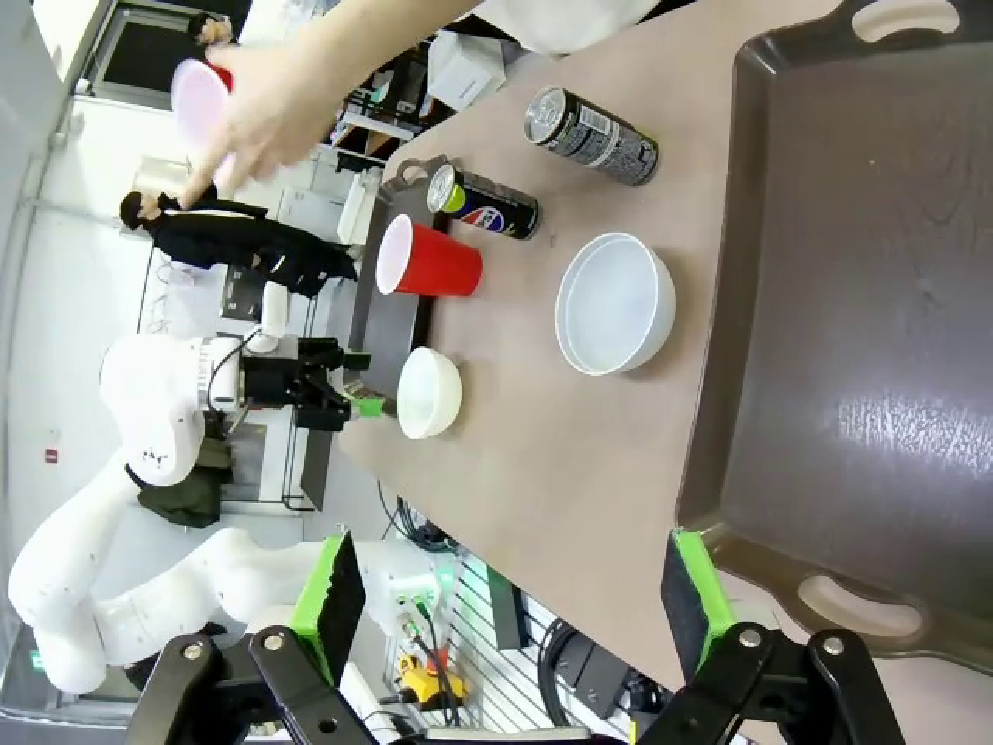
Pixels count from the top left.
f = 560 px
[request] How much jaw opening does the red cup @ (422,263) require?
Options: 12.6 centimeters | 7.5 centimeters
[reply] 7.5 centimeters
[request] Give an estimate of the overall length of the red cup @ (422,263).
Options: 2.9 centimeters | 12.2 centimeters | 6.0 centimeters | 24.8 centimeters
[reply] 12.2 centimeters
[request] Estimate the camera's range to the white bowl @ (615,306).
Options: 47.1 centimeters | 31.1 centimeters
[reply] 47.1 centimeters
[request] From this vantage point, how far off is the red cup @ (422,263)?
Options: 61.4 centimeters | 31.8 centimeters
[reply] 61.4 centimeters
